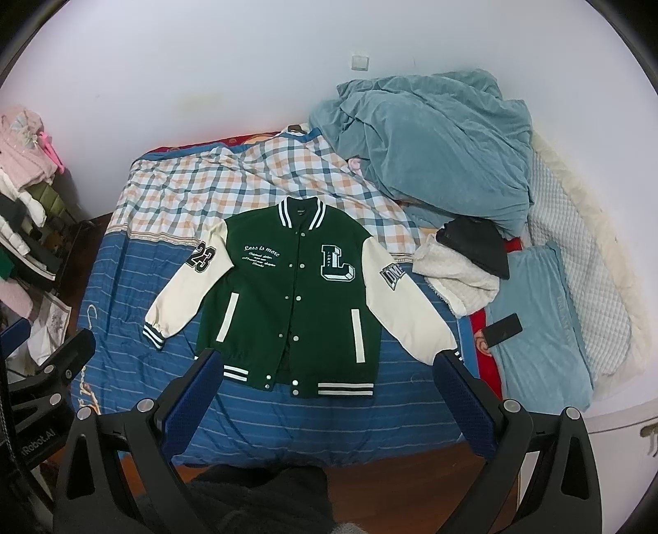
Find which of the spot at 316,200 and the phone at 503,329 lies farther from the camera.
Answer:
spot at 316,200
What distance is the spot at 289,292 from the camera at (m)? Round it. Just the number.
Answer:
0.72
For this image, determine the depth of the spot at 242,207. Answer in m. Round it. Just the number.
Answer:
0.89
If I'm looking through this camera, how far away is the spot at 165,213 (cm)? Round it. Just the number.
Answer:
87
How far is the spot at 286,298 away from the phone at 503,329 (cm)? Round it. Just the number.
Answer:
69
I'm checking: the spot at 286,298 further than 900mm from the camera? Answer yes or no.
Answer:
No.
